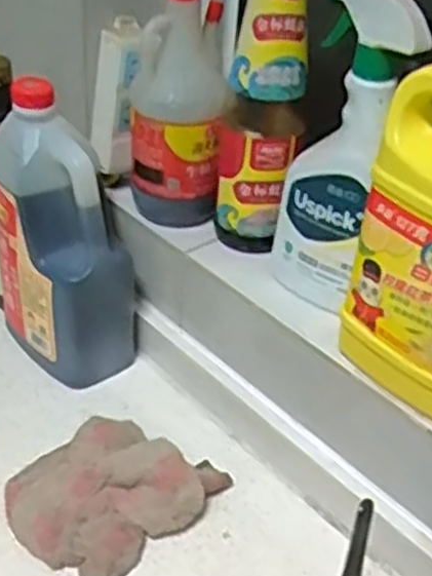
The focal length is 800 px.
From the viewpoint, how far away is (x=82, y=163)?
0.680m

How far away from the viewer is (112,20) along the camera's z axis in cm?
72.5

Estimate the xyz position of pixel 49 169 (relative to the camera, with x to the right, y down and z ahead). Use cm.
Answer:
(-14.6, -10.3, 70.3)

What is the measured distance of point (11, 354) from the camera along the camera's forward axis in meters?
0.800

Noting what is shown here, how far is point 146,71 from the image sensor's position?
0.682 metres

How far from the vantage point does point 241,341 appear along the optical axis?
0.739 m

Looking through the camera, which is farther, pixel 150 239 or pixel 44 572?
pixel 150 239

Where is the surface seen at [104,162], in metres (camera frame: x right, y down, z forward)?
(-0.108, -0.120, 0.769)

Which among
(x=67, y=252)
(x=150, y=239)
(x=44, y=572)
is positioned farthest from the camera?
(x=150, y=239)

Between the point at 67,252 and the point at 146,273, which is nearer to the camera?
the point at 67,252

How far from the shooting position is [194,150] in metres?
0.691

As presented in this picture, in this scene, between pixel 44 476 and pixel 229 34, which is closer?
pixel 44 476

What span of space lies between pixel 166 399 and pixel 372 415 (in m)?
0.198

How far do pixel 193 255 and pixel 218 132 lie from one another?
10.9cm

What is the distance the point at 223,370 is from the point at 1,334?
248 millimetres

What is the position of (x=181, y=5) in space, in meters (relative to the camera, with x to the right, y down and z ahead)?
(-0.029, -0.229, 0.660)

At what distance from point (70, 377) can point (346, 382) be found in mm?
265

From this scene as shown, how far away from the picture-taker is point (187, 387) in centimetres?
76.8

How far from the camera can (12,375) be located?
786mm

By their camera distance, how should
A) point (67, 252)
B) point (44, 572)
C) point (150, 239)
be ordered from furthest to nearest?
point (150, 239) → point (67, 252) → point (44, 572)

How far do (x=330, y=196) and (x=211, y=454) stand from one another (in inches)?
9.86

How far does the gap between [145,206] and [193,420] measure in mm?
203

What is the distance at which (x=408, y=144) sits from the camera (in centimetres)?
50.2
